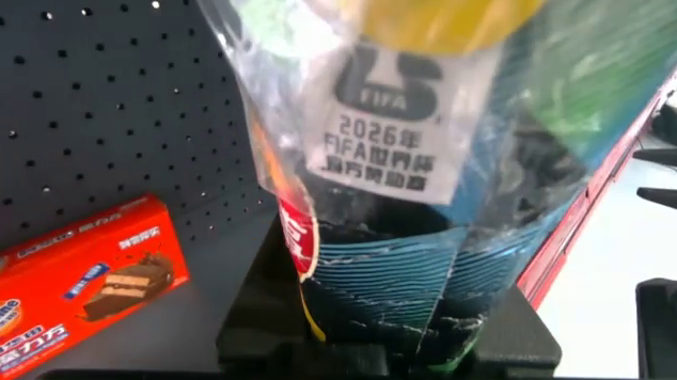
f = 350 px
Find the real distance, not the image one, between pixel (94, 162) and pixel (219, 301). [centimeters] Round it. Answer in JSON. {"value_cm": 18}
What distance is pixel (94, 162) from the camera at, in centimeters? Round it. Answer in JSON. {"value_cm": 29}
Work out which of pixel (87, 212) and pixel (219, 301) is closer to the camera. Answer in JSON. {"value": "pixel (87, 212)"}
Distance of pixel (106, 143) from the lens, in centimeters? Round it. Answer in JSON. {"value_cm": 29}
